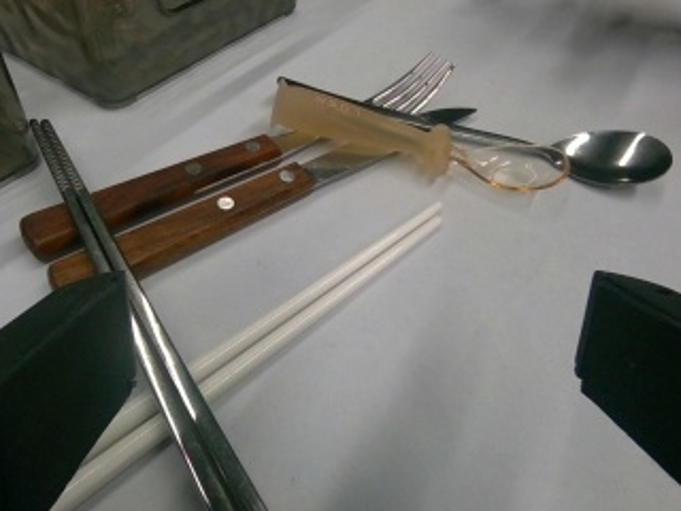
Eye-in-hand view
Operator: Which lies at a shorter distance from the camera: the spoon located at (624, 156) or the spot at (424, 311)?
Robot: The spot at (424, 311), by the look of it.
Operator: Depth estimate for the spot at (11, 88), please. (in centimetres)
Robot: I'd estimate 15.2 centimetres.
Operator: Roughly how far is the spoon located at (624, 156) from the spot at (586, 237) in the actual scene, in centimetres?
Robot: They're about 5.2 centimetres apart.
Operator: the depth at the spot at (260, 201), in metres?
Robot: Looks like 0.170 metres.
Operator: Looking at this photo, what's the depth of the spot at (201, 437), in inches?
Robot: 4.7 inches, roughly.
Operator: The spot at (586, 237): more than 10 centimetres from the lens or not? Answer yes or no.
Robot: yes
